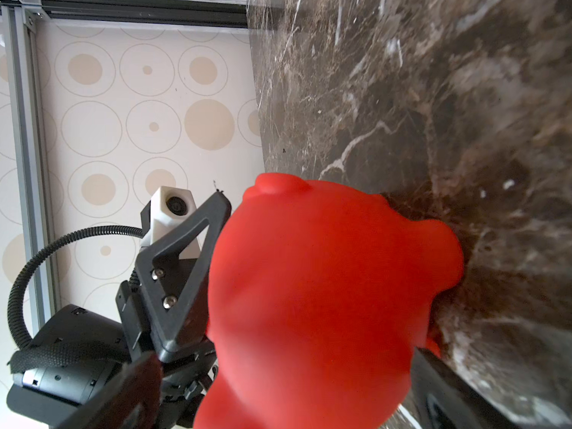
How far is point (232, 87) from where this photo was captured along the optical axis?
57.4cm

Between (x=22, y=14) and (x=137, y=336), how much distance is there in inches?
24.92

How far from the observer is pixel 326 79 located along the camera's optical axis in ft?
0.684

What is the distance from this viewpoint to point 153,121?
530 millimetres

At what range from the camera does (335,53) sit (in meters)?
0.191

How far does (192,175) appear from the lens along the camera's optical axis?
544 mm

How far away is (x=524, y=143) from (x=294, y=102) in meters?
0.237

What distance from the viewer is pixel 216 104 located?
1.851ft

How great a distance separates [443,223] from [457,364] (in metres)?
0.060

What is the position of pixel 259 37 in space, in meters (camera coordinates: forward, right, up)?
(0.424, -0.045, 0.272)

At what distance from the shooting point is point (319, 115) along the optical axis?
230mm

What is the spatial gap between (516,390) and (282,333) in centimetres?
8.6

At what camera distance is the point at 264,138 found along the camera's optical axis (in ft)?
1.543

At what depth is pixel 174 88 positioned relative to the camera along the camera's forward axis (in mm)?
544

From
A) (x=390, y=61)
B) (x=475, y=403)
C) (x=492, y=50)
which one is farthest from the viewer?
(x=390, y=61)

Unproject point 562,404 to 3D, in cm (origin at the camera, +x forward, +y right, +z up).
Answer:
(7.9, 8.6, -5.5)

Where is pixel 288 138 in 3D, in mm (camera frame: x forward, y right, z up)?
(327, 3, 90)

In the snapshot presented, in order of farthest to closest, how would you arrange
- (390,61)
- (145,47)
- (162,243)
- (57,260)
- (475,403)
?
(145,47), (57,260), (162,243), (390,61), (475,403)

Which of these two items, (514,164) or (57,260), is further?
(57,260)

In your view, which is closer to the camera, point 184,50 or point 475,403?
point 475,403

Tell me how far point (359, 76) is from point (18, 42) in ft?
2.066

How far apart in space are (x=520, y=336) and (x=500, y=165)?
56 mm

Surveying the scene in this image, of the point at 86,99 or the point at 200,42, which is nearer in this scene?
the point at 86,99
